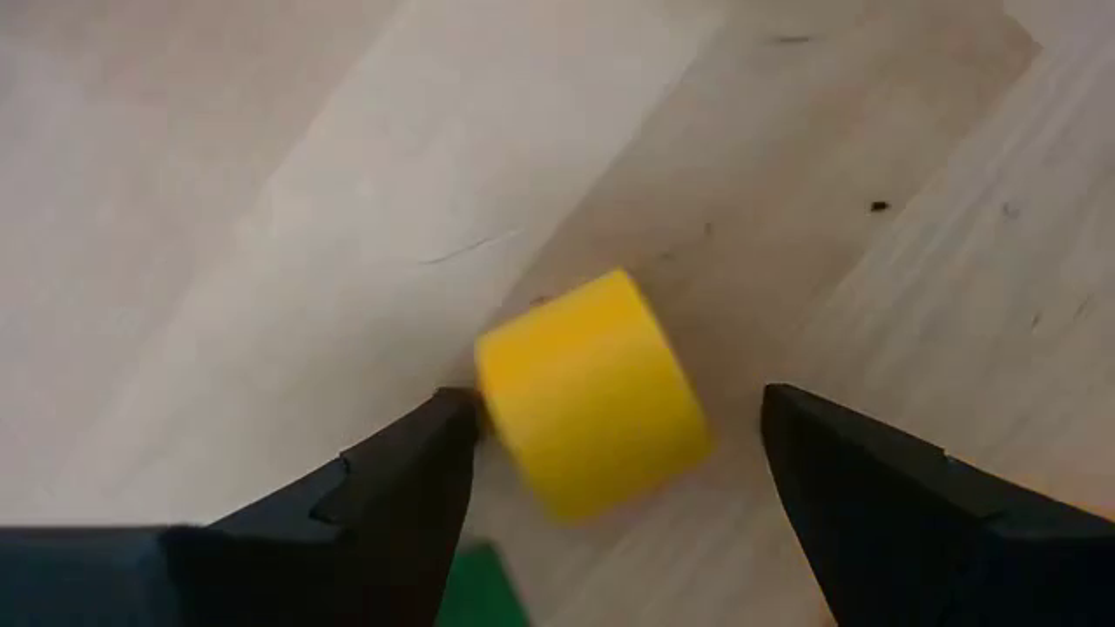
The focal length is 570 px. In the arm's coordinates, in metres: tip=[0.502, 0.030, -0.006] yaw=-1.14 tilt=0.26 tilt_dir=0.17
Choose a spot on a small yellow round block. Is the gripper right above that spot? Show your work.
Small yellow round block: pixel (593, 418)
Spot straight below the gripper: (614, 417)
Error right in the image ≈ -0.007 m
Error up in the image ≈ 0.008 m
Image right, in the arm's axes = (cos(yaw), sin(yaw)) = (cos(-1.14), sin(-1.14)) = (0.418, -0.909)
Image up, in the arm's axes = (-sin(yaw), cos(yaw)) = (0.909, 0.418)
Move = error right × image right + error up × image up = -0.007 × (0.418, -0.909) + 0.008 × (0.909, 0.418) = (0.004, 0.010) m
Target = tip + move = (0.502, 0.030) + (0.004, 0.010) = (0.506, 0.040) m
Length of the move = √(0.004² + 0.010²) = 0.011 m
Lined up (within 0.02 m)? 0.011 < 0.02, so yes
